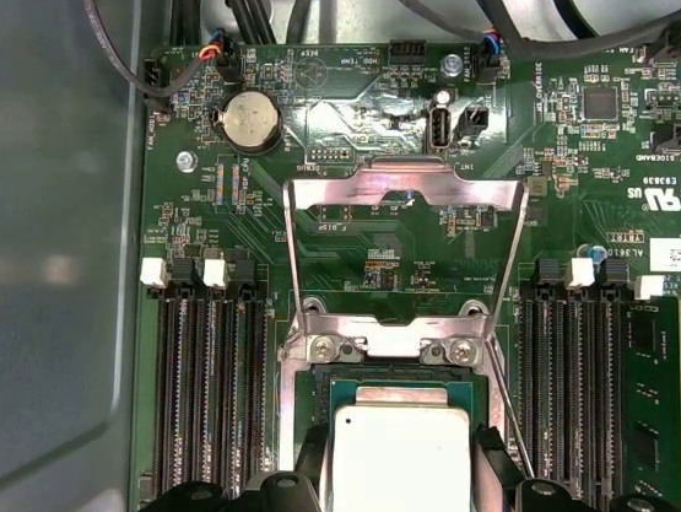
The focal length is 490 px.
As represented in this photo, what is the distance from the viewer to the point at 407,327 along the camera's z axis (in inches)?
6.30

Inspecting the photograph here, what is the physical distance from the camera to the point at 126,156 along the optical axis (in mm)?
170

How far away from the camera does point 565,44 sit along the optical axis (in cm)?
16.1

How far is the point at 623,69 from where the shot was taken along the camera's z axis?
16.8 cm

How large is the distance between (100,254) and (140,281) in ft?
0.067

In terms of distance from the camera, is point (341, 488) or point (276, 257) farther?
point (276, 257)

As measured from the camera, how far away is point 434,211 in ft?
0.554

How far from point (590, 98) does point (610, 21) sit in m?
0.041

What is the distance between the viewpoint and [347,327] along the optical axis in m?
0.168

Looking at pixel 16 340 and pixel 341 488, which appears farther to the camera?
pixel 341 488

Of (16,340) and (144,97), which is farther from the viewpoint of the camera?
(144,97)

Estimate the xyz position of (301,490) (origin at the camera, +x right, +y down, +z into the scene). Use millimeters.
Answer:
(-8, 50, 104)

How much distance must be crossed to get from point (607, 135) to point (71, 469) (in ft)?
0.663

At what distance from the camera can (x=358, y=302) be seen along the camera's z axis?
6.63 inches

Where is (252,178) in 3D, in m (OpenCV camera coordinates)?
(-0.031, -0.028, 0.173)

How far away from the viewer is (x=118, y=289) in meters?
0.166

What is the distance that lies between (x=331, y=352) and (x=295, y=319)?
1.7 centimetres
